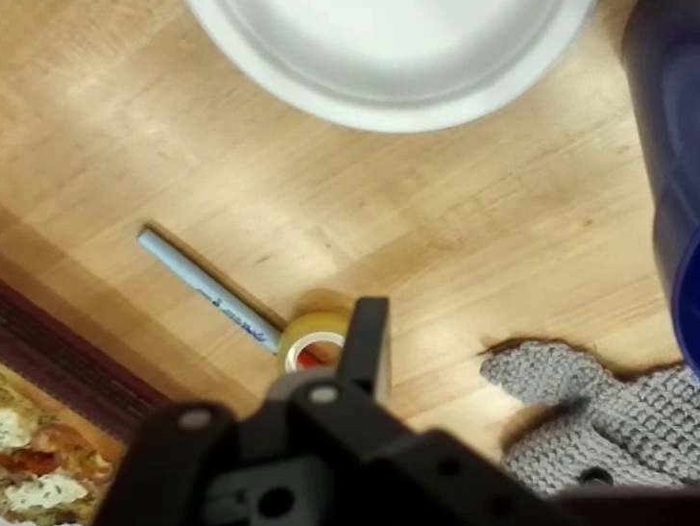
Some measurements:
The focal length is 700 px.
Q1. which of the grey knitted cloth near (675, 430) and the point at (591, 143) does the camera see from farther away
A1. grey knitted cloth near (675, 430)

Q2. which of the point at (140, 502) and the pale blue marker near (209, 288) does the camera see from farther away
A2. pale blue marker near (209, 288)

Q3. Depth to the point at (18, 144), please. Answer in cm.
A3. 34

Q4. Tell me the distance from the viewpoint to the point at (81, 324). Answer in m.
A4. 0.40

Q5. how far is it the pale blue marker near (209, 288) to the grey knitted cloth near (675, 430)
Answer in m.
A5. 0.25

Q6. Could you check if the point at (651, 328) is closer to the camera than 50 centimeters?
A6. Yep

